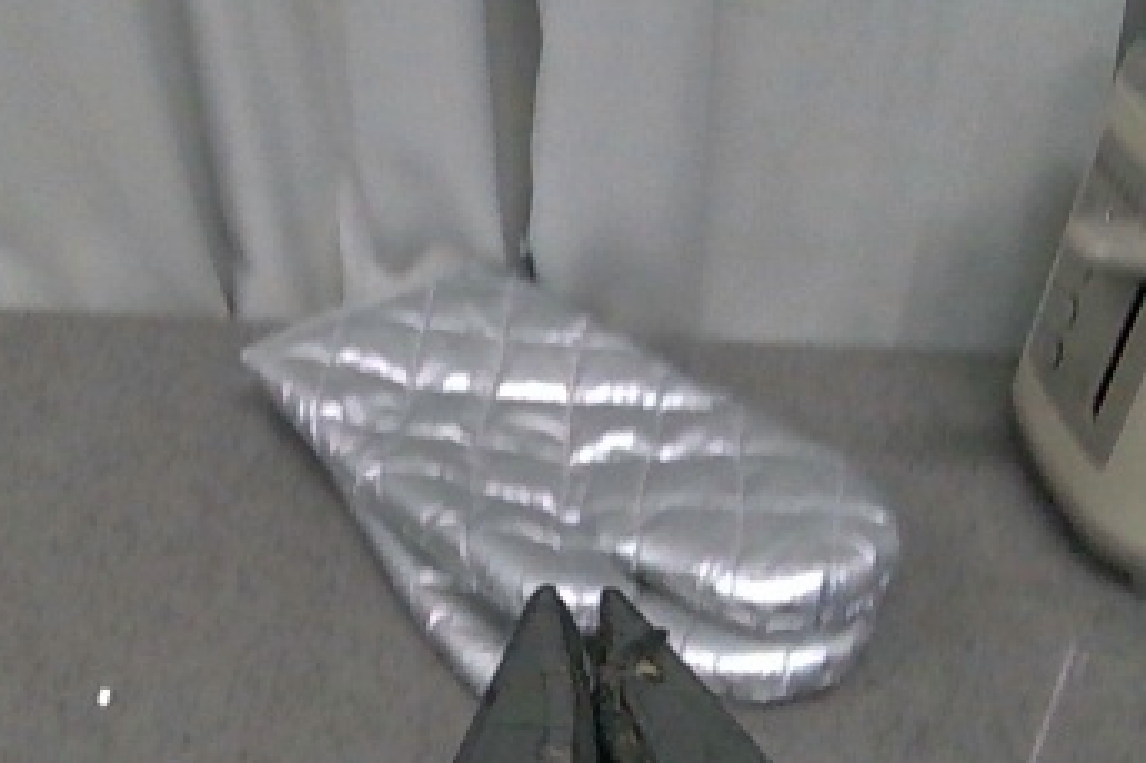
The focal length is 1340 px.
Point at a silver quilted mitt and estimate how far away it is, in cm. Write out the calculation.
Position in the image: (511, 451)
Opposite edges: (252, 347), (840, 674)
Size in the image = sqrt((840 - 252)^2 + (674 - 347)^2) = 673 px
True size ≈ 27.5 cm
Depth = focal length * true size / size in the image = 1340 * 27.5 / 673 = 54.8 cm
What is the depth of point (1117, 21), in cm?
56.1
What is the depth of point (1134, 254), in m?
0.47
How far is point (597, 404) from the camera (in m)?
0.56
